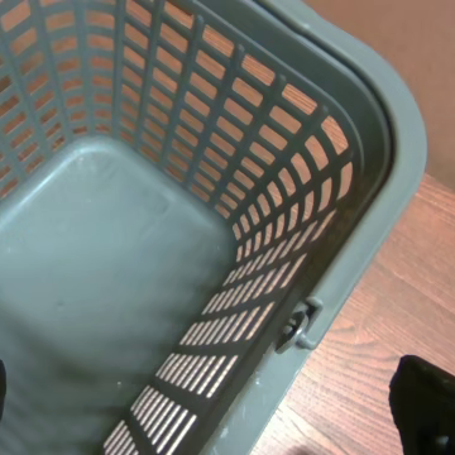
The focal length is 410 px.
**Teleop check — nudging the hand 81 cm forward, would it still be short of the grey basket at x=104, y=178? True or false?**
False.

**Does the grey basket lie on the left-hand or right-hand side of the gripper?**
Left.

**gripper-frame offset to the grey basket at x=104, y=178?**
10.1 cm to the left; 8.2 cm down; 37.1 cm forward.

